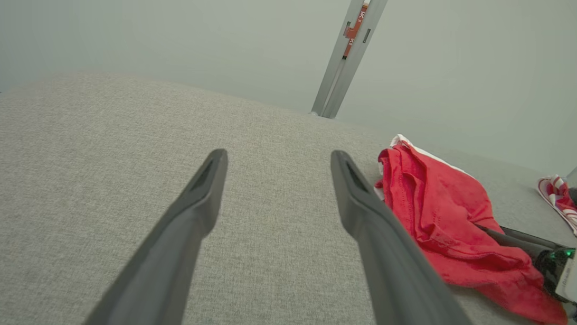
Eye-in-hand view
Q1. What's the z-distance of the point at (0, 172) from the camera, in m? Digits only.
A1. 0.19

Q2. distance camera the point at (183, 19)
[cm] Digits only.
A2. 61

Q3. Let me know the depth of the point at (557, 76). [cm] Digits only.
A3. 74

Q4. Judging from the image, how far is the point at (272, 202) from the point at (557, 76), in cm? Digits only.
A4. 98

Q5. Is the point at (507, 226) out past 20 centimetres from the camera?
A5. yes

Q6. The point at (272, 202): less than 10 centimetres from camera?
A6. no

